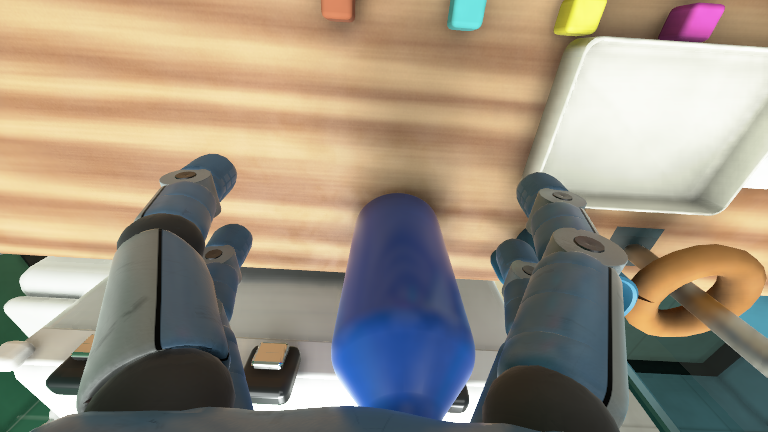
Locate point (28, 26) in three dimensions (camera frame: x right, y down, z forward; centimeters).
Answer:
(-27.4, -14.6, 21.0)

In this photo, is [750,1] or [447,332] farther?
[750,1]

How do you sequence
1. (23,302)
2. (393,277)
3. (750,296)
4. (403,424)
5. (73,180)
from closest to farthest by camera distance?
(403,424) < (393,277) < (750,296) < (73,180) < (23,302)

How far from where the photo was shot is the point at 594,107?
0.230 metres

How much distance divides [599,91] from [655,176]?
0.111 metres

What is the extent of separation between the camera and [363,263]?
0.192m

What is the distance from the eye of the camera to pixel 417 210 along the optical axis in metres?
0.247

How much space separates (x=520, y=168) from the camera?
262 millimetres

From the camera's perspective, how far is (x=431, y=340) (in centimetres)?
14.1

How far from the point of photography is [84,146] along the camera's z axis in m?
0.257

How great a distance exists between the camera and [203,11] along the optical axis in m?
0.203

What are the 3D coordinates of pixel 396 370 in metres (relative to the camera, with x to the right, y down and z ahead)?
(0.006, 0.077, 0.136)

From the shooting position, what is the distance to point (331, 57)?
0.713ft

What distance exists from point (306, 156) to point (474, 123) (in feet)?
0.515

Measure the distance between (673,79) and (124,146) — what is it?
0.481 metres

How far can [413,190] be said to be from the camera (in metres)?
0.275

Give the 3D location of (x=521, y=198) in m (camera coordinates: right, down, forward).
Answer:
(0.061, -0.008, 0.120)

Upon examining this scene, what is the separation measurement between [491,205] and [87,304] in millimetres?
575

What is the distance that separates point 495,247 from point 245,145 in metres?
0.281

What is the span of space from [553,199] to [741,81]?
0.275 m

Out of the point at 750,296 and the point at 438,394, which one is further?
the point at 750,296

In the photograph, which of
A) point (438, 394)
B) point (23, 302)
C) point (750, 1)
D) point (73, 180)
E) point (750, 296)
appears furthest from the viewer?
point (23, 302)

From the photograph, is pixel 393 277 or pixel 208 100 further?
pixel 208 100
